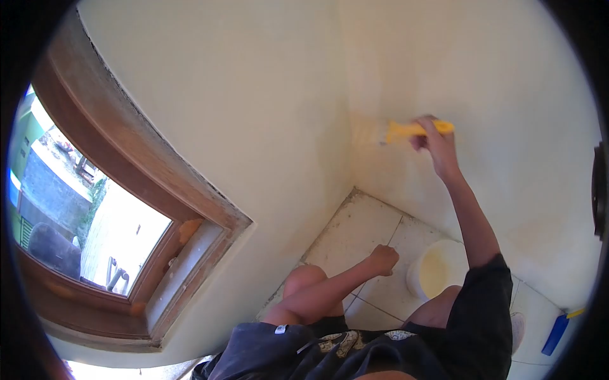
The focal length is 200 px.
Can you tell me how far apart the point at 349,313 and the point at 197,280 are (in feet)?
1.802

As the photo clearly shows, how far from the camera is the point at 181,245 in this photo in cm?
34.0

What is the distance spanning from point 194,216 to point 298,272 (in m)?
0.255

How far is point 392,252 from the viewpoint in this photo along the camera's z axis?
1.420 feet

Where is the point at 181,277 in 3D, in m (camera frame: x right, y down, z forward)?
(-0.266, 0.179, 0.311)

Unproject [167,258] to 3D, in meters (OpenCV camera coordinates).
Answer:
(-0.302, 0.142, 0.313)

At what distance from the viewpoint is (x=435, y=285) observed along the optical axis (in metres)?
0.553

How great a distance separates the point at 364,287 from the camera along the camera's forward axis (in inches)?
25.59

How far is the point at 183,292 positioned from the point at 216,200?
23.2cm

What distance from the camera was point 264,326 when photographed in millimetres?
250

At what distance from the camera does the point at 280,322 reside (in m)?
0.298

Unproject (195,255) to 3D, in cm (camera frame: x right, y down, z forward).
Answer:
(-23.4, 13.2, 33.3)

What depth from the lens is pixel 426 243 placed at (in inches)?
26.68

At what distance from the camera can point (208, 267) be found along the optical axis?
0.344m

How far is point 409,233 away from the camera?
0.722 meters
